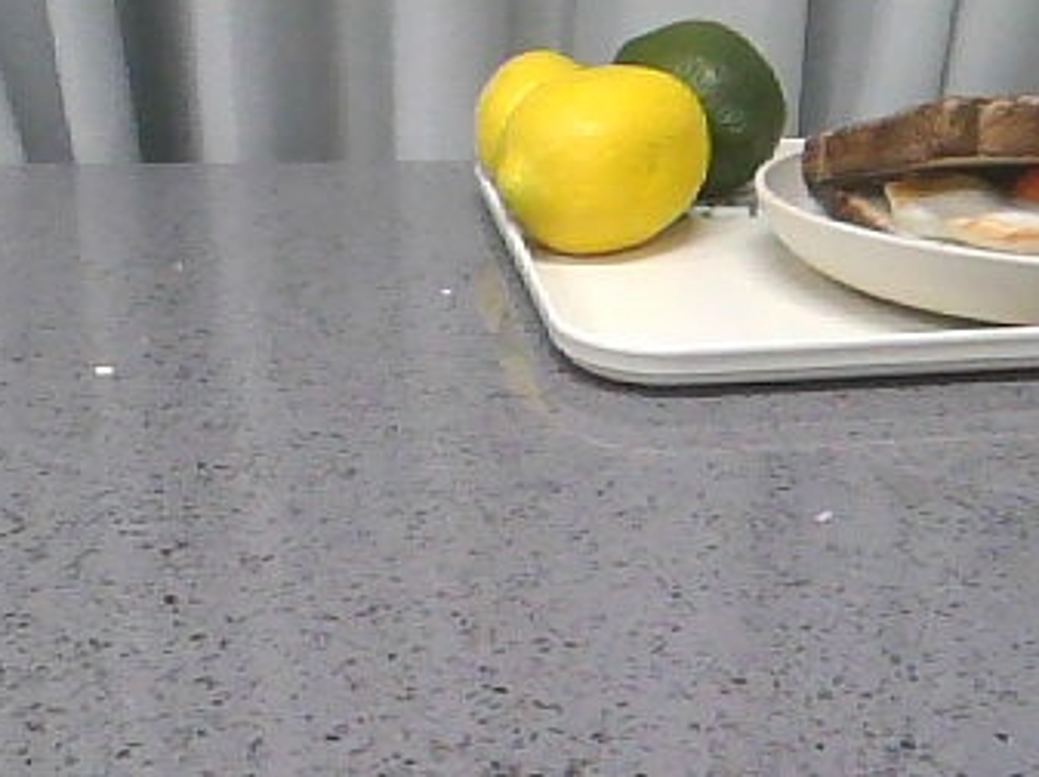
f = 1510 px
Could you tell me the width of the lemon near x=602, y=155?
Around 0.075 m across.
